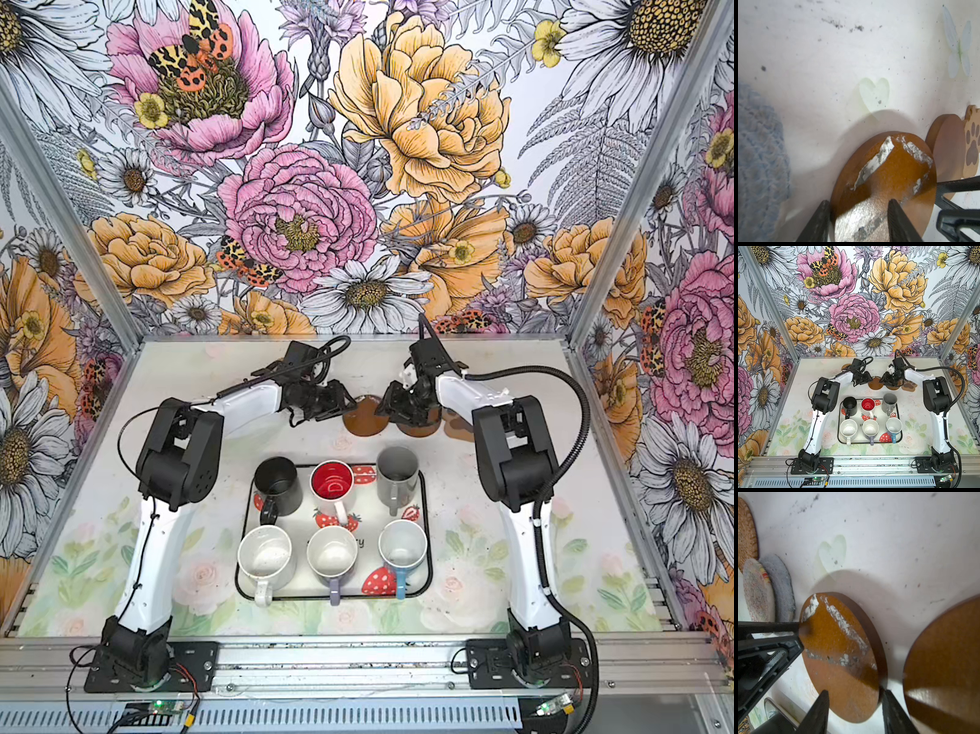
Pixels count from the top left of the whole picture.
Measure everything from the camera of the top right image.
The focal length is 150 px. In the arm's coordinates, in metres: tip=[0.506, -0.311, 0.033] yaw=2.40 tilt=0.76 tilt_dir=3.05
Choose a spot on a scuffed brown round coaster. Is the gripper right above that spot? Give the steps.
Scuffed brown round coaster: at (882, 172)
Going straight down, the gripper lands at: (856, 209)
Error right in the image ≈ 0.021 m
Error up in the image ≈ 0.020 m
Image right, in the arm's axes = (cos(yaw), sin(yaw)) = (cos(2.40), sin(2.40)) = (-0.737, 0.675)
Image up, in the arm's axes = (-sin(yaw), cos(yaw)) = (-0.675, -0.737)
Move = error right × image right + error up × image up = 0.021 × (-0.737, 0.675) + 0.020 × (-0.675, -0.737) = (-0.029, -0.001) m
New position = tip + move = (0.506, -0.311) + (-0.029, -0.001) = (0.477, -0.312) m
Length of the move = √((-0.029)² + (-0.001)²) = 0.029 m
Lined up (within 0.02 m)? 0.029 ≥ 0.02, so no
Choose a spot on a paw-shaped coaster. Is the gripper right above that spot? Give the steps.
Paw-shaped coaster: at (973, 145)
Going straight down, the gripper lands at: (856, 209)
Error right in the image ≈ 0.267 m
Error up in the image ≈ 0.013 m
Image right, in the arm's axes = (cos(yaw), sin(yaw)) = (cos(2.40), sin(2.40)) = (-0.737, 0.675)
Image up, in the arm's axes = (-sin(yaw), cos(yaw)) = (-0.675, -0.737)
Move = error right × image right + error up × image up = 0.267 × (-0.737, 0.675) + 0.013 × (-0.675, -0.737) = (-0.206, 0.171) m
New position = tip + move = (0.506, -0.311) + (-0.206, 0.171) = (0.300, -0.140) m
Length of the move = √((-0.206)² + 0.171²) = 0.268 m
Lined up (within 0.02 m)? 0.268 ≥ 0.02, so no
